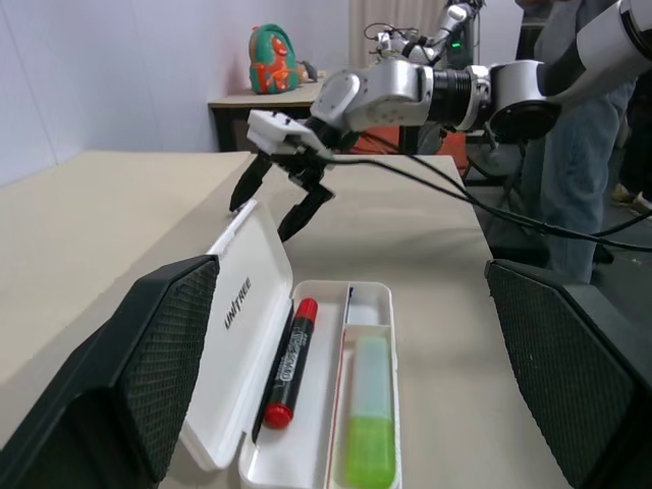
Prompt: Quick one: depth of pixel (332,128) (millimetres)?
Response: roughly 399 millimetres

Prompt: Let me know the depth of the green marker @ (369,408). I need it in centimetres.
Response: roughly 23 centimetres

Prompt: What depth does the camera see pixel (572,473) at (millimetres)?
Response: roughly 69 millimetres

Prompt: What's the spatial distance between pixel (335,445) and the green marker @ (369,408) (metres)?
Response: roughly 0.03 metres

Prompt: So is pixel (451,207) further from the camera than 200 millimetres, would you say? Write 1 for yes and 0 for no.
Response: 1

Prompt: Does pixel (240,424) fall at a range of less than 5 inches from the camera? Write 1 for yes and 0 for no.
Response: 0

